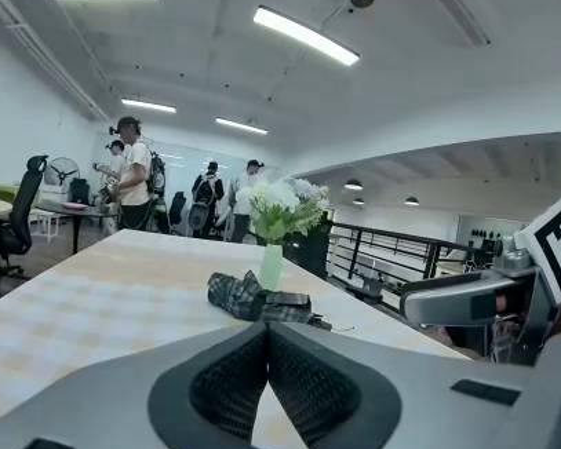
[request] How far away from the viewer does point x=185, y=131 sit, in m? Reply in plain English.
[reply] The camera is 5.53m from point x=185, y=131.
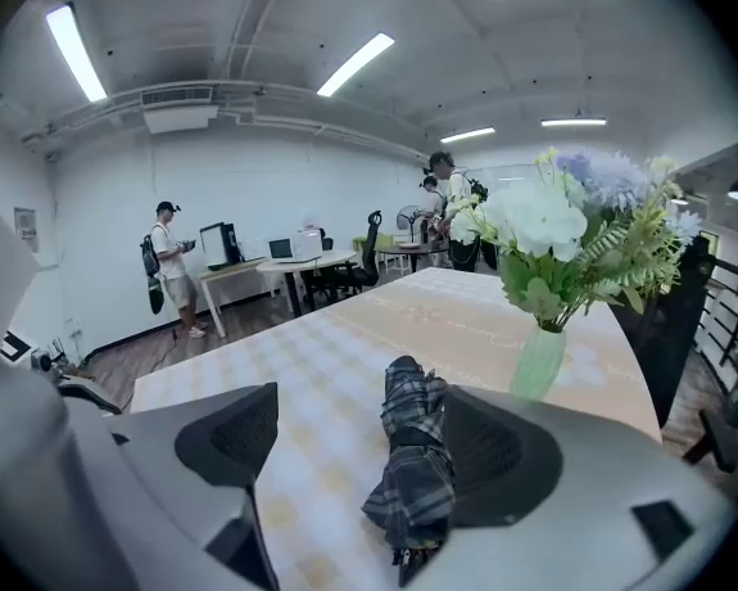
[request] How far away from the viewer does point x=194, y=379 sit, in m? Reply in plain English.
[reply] The camera is 0.31m from point x=194, y=379.
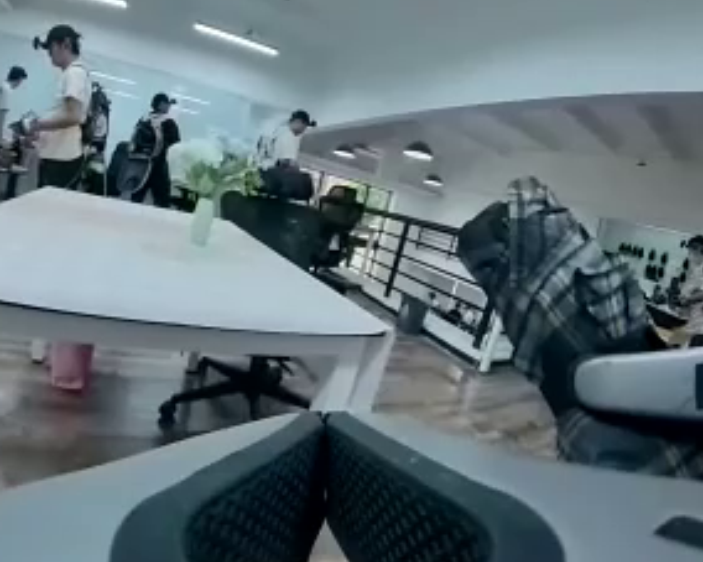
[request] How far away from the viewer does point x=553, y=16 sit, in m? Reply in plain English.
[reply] The camera is 2.81m from point x=553, y=16.
